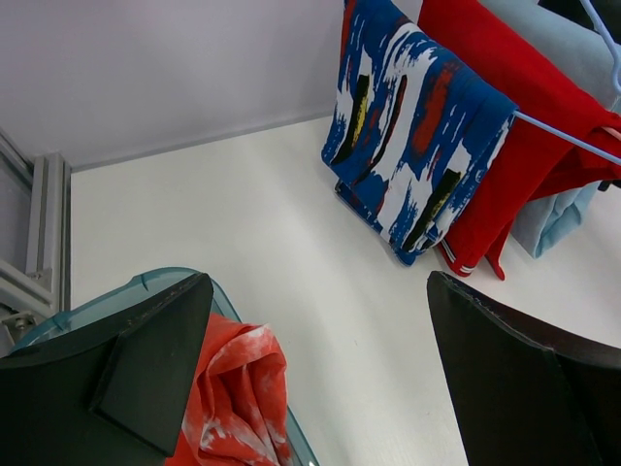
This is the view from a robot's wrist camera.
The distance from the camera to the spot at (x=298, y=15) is 23.3 inches.
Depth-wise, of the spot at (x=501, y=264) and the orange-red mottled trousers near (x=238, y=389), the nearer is the orange-red mottled trousers near (x=238, y=389).
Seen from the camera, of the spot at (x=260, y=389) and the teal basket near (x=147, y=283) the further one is the teal basket near (x=147, y=283).
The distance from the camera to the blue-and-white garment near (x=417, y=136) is 16.5 inches.
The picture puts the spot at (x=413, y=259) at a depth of 21.0 inches.
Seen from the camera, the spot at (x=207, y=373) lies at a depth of 12.4 inches.
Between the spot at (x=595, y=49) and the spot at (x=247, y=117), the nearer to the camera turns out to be the spot at (x=595, y=49).
